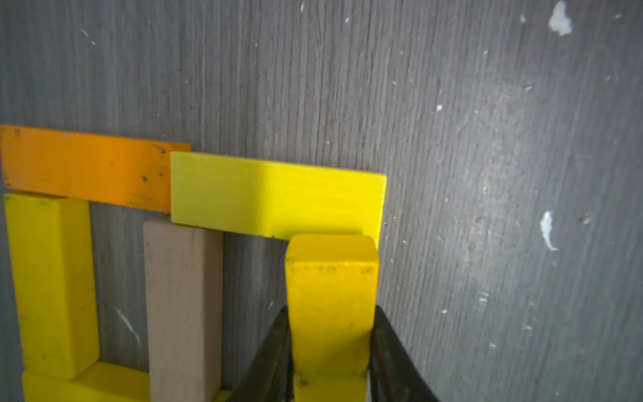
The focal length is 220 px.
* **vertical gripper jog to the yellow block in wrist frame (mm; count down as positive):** -23
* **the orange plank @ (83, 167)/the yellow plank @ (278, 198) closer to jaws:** yellow plank
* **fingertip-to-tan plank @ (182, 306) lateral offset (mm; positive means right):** -65
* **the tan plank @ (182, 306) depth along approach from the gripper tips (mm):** 6
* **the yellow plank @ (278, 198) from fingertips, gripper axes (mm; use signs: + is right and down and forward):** [-19, -46, 16]
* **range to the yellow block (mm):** 75
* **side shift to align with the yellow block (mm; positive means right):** 1
